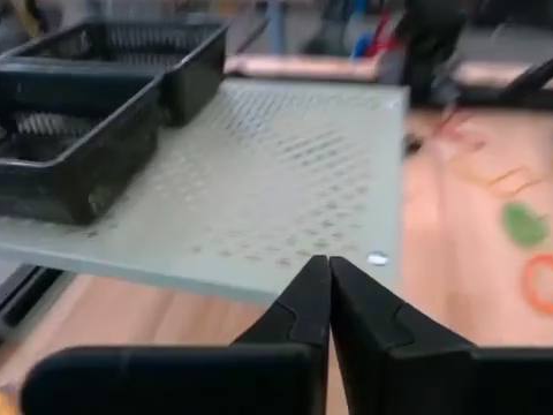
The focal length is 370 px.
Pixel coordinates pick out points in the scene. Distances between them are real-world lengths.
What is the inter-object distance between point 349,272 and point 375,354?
0.031 m

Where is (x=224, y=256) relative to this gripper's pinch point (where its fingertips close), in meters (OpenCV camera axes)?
(-0.043, 0.006, 0.090)

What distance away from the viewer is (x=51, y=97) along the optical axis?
0.298m

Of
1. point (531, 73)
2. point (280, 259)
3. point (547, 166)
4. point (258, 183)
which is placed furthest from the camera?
point (531, 73)

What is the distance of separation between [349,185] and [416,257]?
0.188 meters

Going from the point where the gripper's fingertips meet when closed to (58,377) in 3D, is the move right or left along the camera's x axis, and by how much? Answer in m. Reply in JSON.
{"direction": "left", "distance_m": 0.037}

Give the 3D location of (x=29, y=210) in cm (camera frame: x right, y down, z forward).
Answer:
(-14.5, 0.2, 22.5)

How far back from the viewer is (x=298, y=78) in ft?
2.333

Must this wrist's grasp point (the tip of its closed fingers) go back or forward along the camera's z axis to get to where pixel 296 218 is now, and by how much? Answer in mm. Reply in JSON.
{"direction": "forward", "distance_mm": 107}

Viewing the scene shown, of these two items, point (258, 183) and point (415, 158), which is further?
point (415, 158)

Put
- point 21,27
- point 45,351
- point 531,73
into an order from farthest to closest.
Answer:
point 21,27
point 531,73
point 45,351

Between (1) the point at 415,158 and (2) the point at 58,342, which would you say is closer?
(2) the point at 58,342

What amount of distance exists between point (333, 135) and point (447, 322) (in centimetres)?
19.4

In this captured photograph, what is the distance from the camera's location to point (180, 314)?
0.357m

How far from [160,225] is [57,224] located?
0.065 meters

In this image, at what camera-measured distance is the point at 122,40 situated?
0.376m

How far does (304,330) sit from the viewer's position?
6.4 cm

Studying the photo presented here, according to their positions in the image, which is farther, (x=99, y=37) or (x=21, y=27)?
(x=21, y=27)

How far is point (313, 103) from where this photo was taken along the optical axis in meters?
0.327

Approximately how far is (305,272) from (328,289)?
11 millimetres

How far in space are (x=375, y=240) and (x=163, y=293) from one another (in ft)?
0.838

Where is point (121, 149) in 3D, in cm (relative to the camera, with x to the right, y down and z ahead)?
(-9.4, -3.5, 23.3)

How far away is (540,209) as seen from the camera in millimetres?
413

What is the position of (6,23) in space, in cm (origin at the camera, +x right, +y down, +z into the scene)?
(-156.7, -106.8, 224.2)

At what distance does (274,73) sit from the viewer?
2.409 ft

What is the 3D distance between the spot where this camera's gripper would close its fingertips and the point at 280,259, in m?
0.085

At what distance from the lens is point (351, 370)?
0.078 metres
